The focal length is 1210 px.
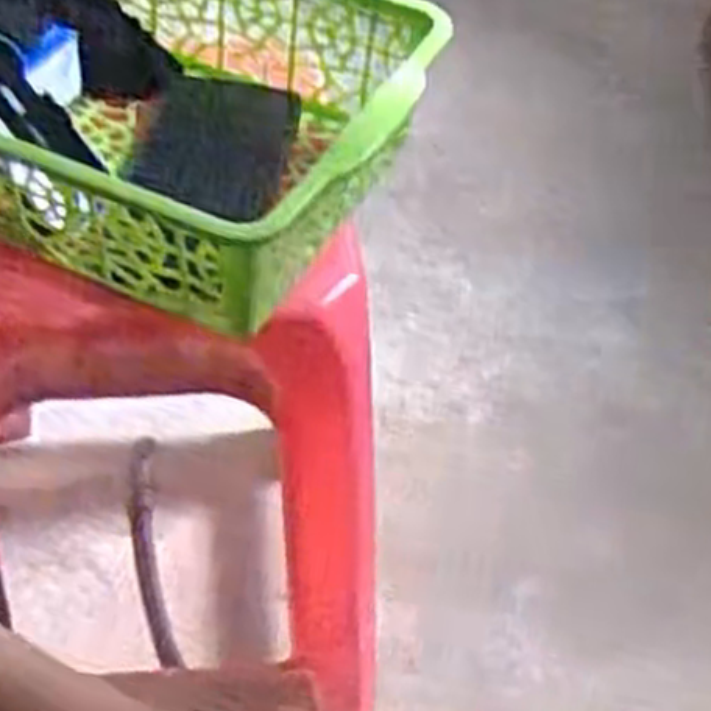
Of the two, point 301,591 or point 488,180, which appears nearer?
point 301,591

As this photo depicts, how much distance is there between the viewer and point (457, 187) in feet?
4.910

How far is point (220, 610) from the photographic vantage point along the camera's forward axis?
105.9cm

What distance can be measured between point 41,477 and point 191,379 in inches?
19.89

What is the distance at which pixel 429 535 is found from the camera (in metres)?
1.060

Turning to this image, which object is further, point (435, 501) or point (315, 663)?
point (435, 501)

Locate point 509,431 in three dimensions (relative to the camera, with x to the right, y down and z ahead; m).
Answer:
(0.147, 0.073, 1.163)

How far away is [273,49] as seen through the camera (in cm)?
71.1

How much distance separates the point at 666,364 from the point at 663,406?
6.6cm

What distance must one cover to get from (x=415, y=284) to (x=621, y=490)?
34.1 centimetres

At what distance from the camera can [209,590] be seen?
1066mm

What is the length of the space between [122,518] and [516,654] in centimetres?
36.2

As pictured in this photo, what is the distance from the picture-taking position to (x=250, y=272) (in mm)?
545

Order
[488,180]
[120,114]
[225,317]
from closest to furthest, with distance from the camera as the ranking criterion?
[225,317], [120,114], [488,180]

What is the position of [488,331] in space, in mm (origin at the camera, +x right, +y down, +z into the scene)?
(140, -25, 1272)

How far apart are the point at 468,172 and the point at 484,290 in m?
0.244

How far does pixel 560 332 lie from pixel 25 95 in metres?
0.749

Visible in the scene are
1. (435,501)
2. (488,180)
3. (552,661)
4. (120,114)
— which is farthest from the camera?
(488,180)

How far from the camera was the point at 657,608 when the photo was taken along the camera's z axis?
3.300ft

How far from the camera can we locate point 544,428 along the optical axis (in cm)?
116.7

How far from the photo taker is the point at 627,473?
1.133 meters

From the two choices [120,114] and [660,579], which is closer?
[120,114]

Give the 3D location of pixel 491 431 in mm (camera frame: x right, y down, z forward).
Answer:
(131, 73, 1161)
